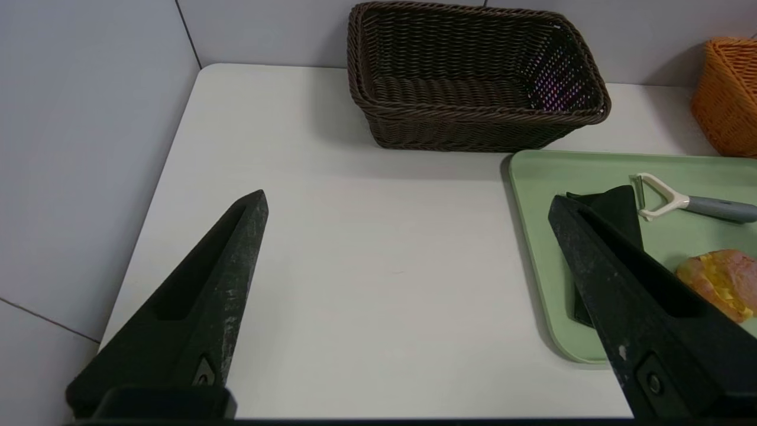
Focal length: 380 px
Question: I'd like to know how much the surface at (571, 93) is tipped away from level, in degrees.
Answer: 79°

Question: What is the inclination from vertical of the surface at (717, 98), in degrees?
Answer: 20°

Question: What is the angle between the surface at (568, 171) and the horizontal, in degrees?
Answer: 0°

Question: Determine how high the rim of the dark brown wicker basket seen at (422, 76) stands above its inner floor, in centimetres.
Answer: 9.2 centimeters

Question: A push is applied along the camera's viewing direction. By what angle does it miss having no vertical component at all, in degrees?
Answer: 57°

